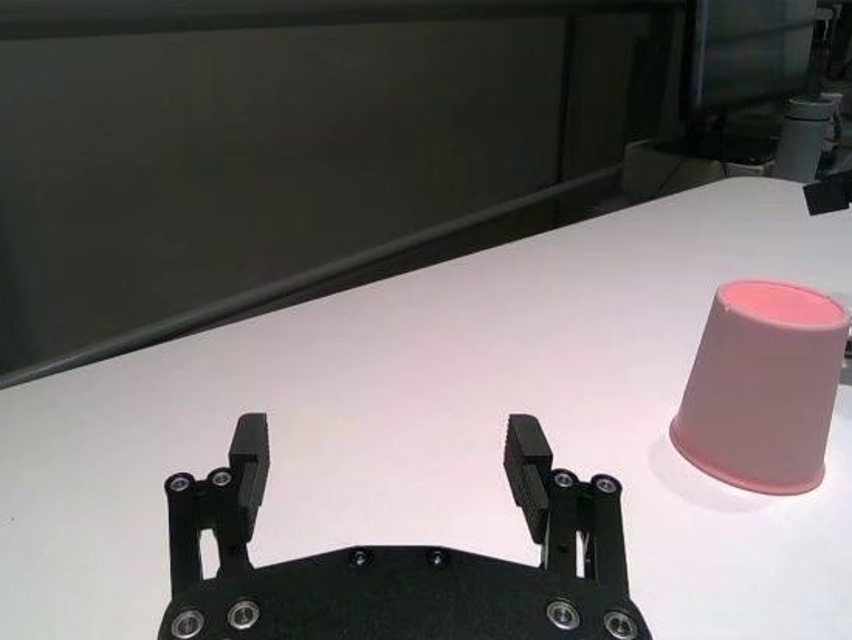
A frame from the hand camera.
Question: What's the depth of the cup near column 755, row 414 in this frame?
Answer: Approx. 26.3 cm

Question: Give me the longest visible dimension of the cup near column 755, row 414.
Answer: Approx. 9.7 cm

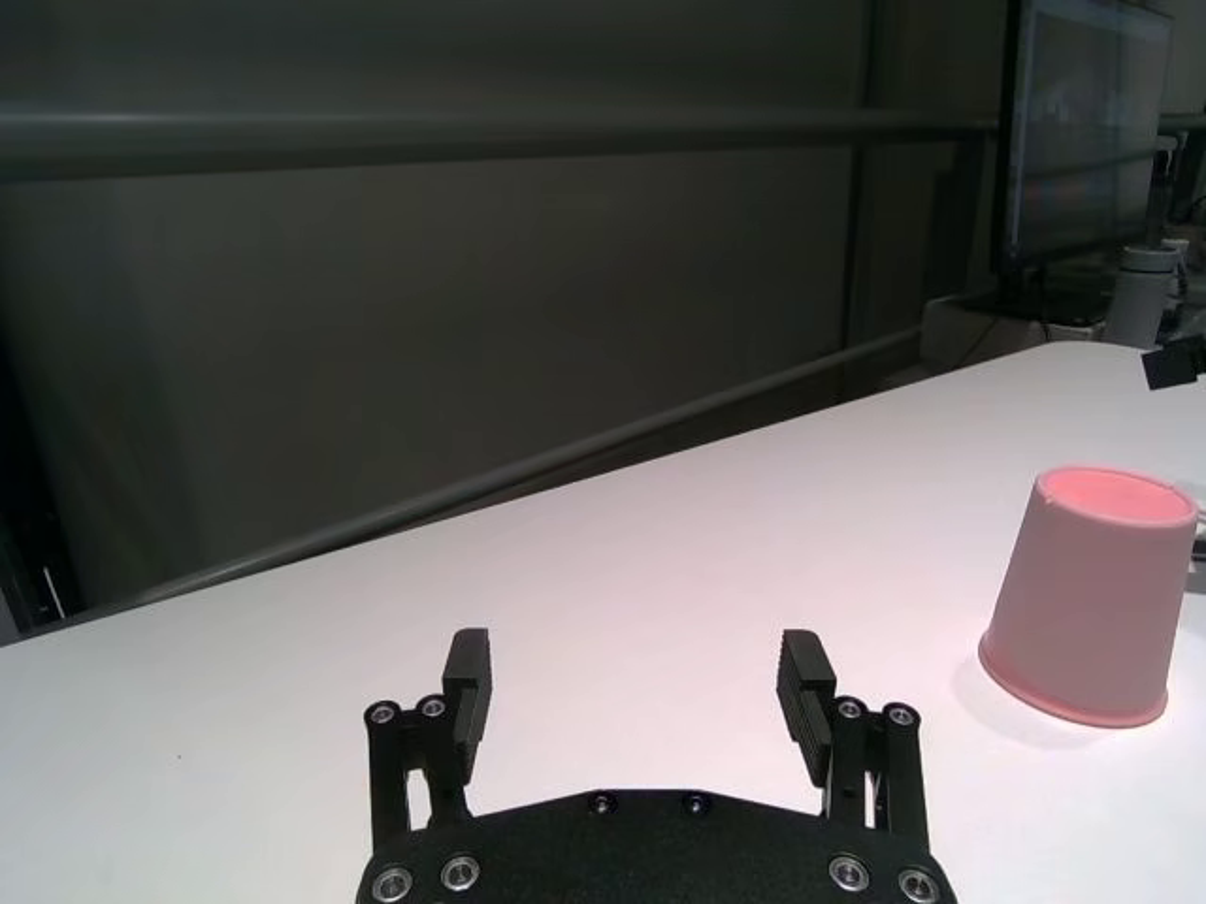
Question: What's the depth of the monitor near column 1086, row 61 in this frame?
Answer: Approx. 106.7 cm

